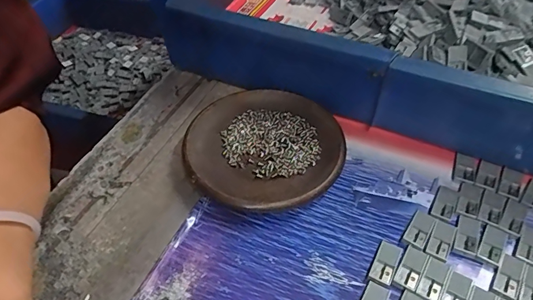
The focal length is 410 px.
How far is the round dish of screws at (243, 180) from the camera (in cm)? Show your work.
Edge pixels: (181, 150), (346, 150)
True span: about 12.3 cm
Apparent span = 346 - 181 = 165 px
Depth = focal length * true span / apparent span = 410 * 12.3 / 165 = 30.6 cm
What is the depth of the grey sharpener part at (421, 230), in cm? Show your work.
Edge pixels: (426, 212), (410, 244)
True span: about 2.3 cm
Apparent span = sqrt((426 - 410)^2 + (244 - 212)^2) = 36 px
Depth = focal length * true span / apparent span = 410 * 2.3 / 36 = 26.2 cm
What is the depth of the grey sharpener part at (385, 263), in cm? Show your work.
Edge pixels: (392, 243), (377, 282)
True span: about 2.5 cm
Apparent span = sqrt((392 - 377)^2 + (282 - 243)^2) = 42 px
Depth = focal length * true span / apparent span = 410 * 2.5 / 42 = 24.4 cm
